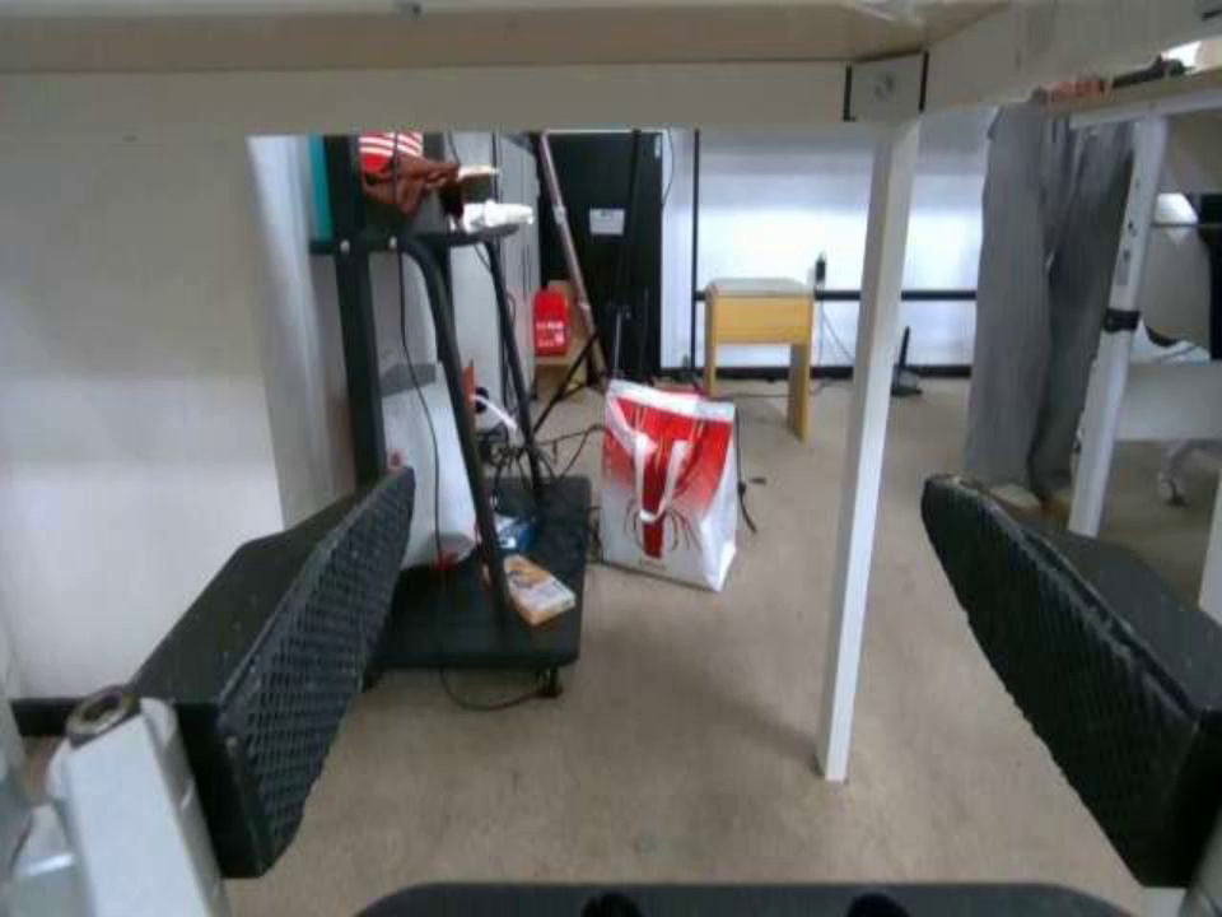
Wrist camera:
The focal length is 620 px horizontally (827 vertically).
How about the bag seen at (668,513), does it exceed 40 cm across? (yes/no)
no
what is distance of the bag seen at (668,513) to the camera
Somewhere near 132 cm.
